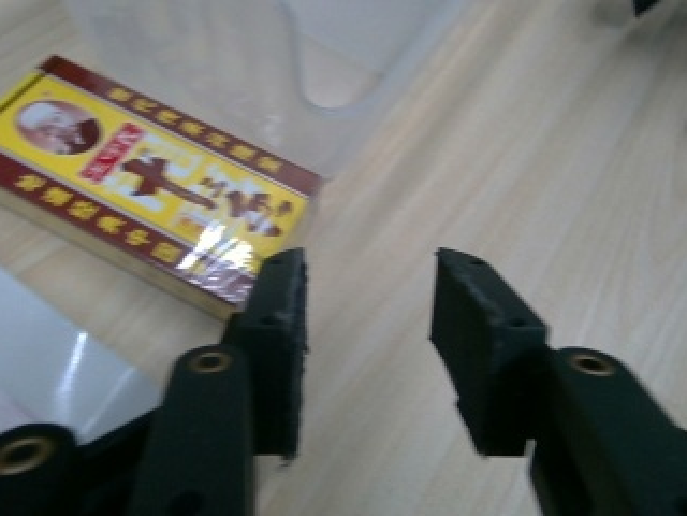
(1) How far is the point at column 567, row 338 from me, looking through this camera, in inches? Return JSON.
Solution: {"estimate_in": 7}
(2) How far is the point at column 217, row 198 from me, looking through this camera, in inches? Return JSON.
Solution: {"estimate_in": 6}
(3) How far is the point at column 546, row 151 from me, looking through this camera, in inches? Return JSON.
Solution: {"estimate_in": 9}
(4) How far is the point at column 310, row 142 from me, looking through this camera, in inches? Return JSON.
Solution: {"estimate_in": 6}
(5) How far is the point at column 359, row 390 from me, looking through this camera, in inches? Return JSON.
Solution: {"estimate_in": 6}
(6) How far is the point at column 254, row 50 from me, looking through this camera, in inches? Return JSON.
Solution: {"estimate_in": 5}
